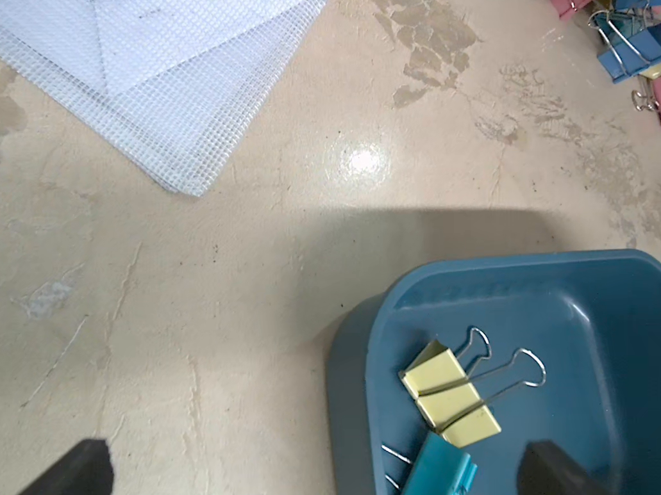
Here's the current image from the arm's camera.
Q1. tcp to the yellow binder clip seen at <447, 392> along the approach axis, how far
A1. roughly 4.4 inches

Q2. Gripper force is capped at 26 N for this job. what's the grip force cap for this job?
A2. 26 N

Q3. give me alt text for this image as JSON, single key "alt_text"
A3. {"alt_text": "Top-down view of a blue bin with binder clips on a worn beige surface, next to a white mesh item"}

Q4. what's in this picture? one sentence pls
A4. A blue plastic bin holding yellow and teal binder clips sits on a worn beige surface, with a white mesh item and more colorful clips near the top edge.

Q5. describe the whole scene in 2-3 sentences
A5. A scuffed, beige surface is seen from above, with a blue bin at the lower right that has yellow and teal binder clips in it. A white mesh sheet or pouch lies at the upper left, and more clips in blue and pink are partly visible at the upper right. Dark, blurry gripper tips show at the bottom edge.

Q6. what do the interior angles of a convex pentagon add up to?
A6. They add up to 540 degrees.

Q7. Is the yellow binder clip seen at <447, 392> located on the left relative to the gripper in this image? Answer yes or no.
A7. no

